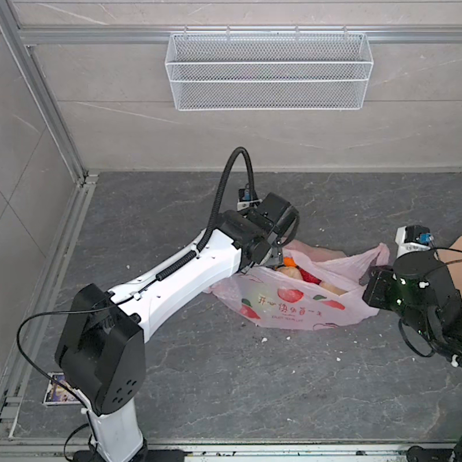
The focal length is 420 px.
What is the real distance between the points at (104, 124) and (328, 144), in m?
0.612
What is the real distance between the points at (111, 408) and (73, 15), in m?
0.814
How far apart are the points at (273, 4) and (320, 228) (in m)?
0.542
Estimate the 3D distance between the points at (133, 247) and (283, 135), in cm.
50.0
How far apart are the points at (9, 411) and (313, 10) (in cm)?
103.0
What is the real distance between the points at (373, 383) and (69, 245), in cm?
80.5
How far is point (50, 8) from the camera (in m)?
0.911
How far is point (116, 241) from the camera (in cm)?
108.1
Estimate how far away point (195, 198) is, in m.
1.165
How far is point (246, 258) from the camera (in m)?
0.610
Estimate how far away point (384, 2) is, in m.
0.896
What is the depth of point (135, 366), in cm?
47.9
